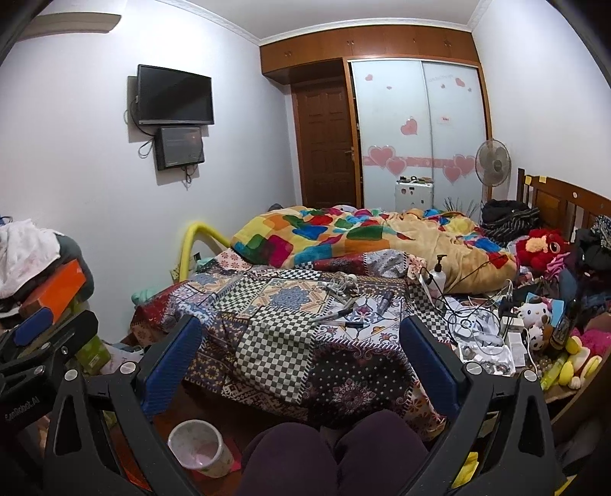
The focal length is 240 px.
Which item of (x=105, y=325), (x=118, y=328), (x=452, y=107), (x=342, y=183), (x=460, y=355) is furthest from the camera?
(x=342, y=183)

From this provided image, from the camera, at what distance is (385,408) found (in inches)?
16.52

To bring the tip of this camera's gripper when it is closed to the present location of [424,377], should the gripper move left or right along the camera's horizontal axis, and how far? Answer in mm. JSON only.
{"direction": "right", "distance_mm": 57}

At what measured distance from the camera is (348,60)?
1.831m

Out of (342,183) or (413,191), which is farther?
(342,183)

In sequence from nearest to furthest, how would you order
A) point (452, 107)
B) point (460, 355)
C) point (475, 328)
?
point (460, 355), point (475, 328), point (452, 107)

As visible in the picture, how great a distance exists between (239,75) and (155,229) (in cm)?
177.3

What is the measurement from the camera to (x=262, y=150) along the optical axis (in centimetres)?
245.0

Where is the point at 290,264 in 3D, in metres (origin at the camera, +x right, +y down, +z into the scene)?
(-0.033, 0.051, 1.011)

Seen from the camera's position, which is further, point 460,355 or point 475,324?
point 475,324

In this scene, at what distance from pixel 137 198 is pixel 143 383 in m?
1.470

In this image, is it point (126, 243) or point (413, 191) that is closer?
point (126, 243)

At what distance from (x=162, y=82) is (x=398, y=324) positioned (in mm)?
1771

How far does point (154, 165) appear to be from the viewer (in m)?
1.239

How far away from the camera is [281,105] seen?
2.725 meters

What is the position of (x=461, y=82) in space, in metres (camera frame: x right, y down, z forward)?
(1.699, -1.762, 1.509)

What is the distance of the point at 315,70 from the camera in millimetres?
2203

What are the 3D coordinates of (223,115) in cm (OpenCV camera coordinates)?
(-66.4, -121.9, 177.5)

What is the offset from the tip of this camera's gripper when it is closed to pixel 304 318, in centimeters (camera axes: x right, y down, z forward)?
(1.6, 14.0, 49.1)

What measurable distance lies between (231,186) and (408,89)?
2034 mm

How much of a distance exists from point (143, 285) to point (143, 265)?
0.425ft

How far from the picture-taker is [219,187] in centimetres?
186.6

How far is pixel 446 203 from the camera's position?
2.087 meters

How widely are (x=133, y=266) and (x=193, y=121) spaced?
41.97 inches

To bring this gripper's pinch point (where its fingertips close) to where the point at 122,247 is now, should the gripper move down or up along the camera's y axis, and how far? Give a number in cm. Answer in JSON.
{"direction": "up", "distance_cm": 6.4}

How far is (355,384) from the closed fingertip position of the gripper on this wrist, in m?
0.442

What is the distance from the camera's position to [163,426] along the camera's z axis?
2.174ft
